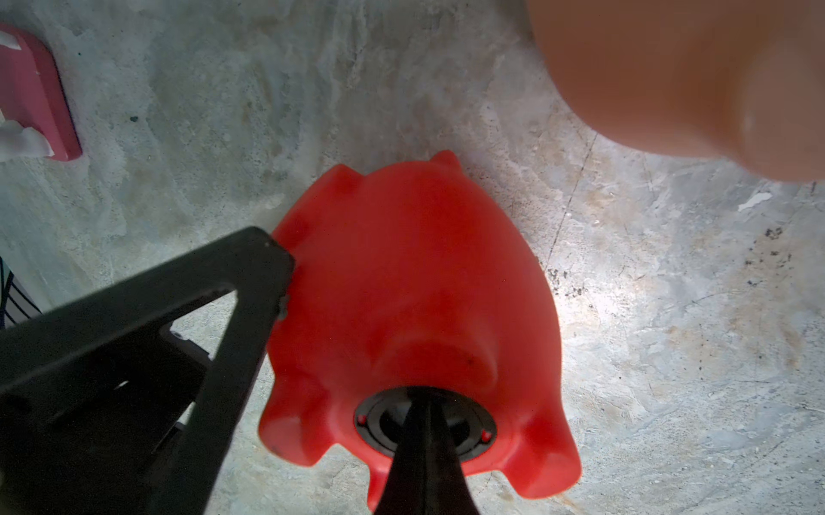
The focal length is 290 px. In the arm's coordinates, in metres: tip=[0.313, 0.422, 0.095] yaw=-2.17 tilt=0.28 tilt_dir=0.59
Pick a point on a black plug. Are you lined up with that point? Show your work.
Black plug: at (469, 428)
Spot straight below the gripper: (458, 290)
Error right in the image ≈ 0.015 m
Error up in the image ≈ 0.007 m (as if seen from straight overhead; perspective puts the point's pixel below the landing spot)
Image right, in the arm's axes = (cos(yaw), sin(yaw)) = (cos(-2.17), sin(-2.17)) = (-0.564, -0.826)
Image up, in the arm's axes = (-sin(yaw), cos(yaw)) = (0.826, -0.564)
Move = error right × image right + error up × image up = 0.015 × (-0.564, -0.826) + 0.007 × (0.826, -0.564) = (-0.003, -0.016) m
Goal = tip + move = (0.313, 0.422) + (-0.003, -0.016) = (0.310, 0.406) m
Length of the move = √((-0.003)² + (-0.016)²) = 0.016 m
Lined up (within 0.02 m)? 0.016 < 0.02, so yes
